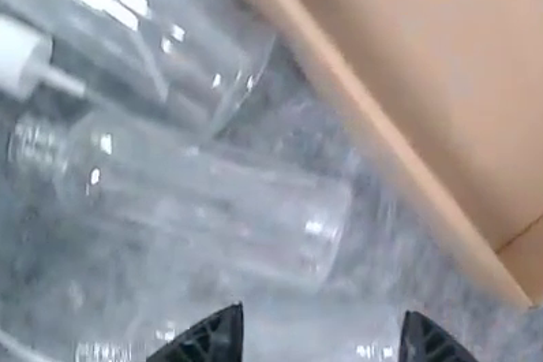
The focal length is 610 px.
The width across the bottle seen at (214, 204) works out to 4.2 centimetres.
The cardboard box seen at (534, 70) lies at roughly 25.4 centimetres from the camera.
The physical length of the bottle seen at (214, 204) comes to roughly 13.3 centimetres.
